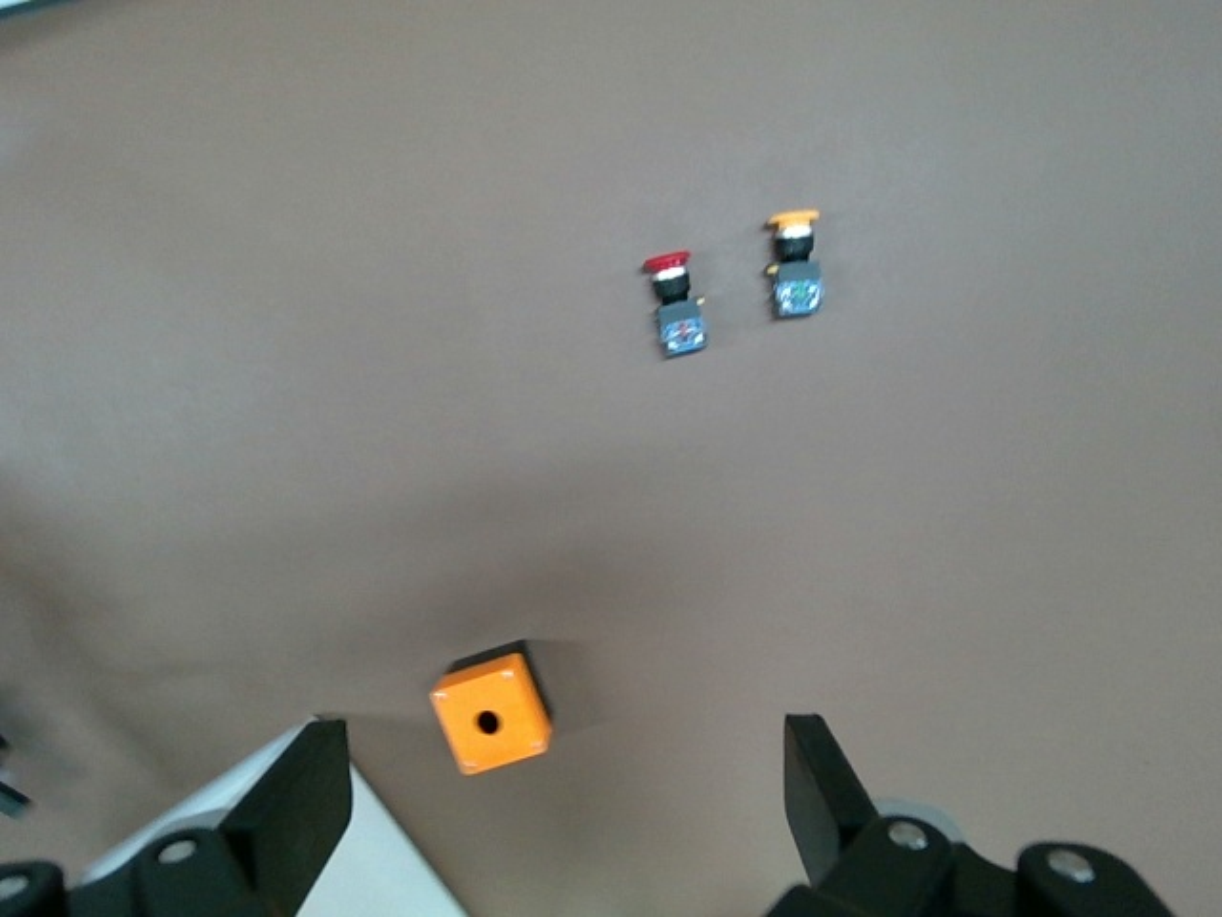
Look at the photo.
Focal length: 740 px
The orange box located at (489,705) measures 8.3 cm across.
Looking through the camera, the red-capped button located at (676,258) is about 56.8 cm away.
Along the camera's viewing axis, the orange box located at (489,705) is 59.7 cm out.
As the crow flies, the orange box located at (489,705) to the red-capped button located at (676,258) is 38.5 cm.
